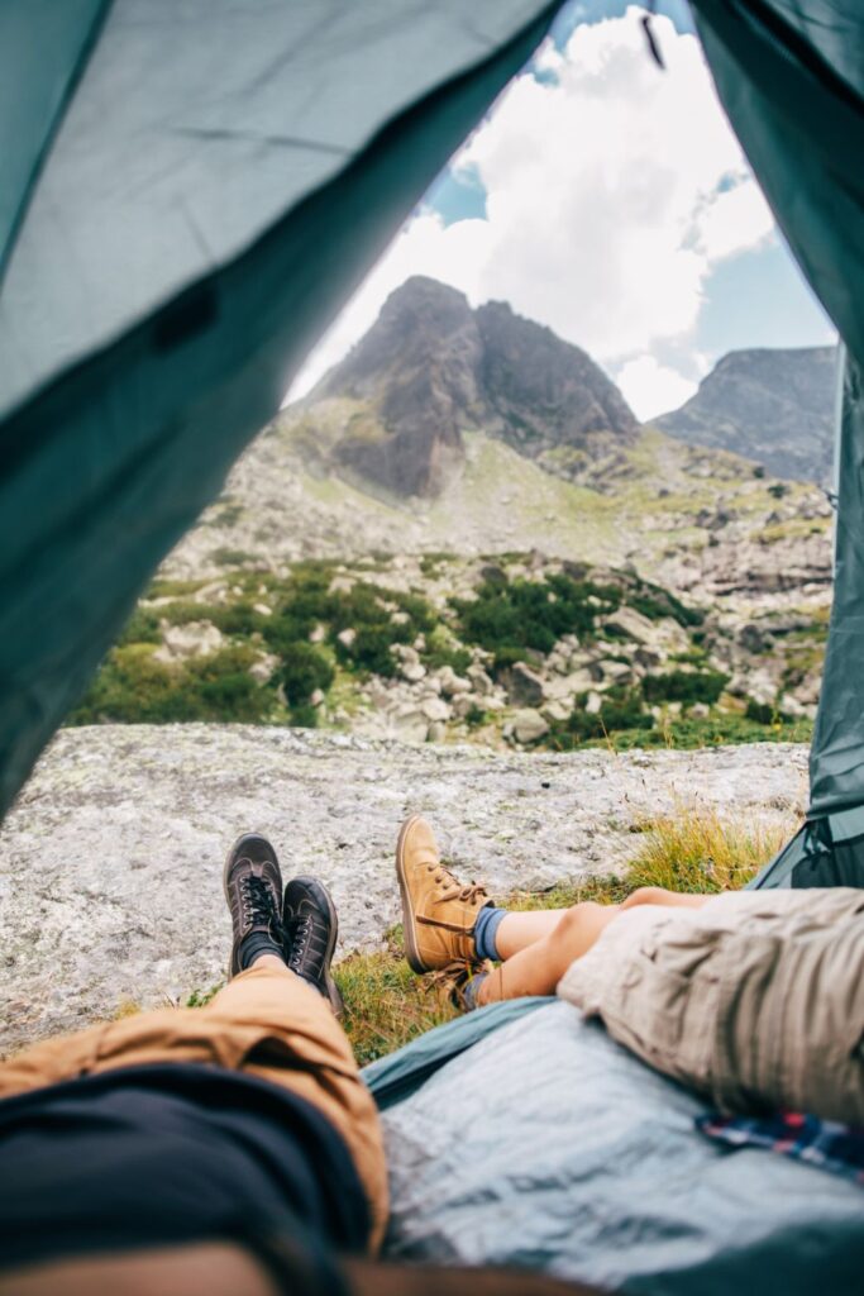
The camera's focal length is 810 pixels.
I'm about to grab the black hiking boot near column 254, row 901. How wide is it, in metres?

That'd be about 0.10m.

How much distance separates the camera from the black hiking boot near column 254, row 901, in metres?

The camera is 1.50m from the black hiking boot near column 254, row 901.

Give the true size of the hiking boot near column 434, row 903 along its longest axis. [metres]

That's around 0.27m.

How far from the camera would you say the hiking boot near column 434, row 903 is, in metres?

Roughly 1.44m from the viewpoint.

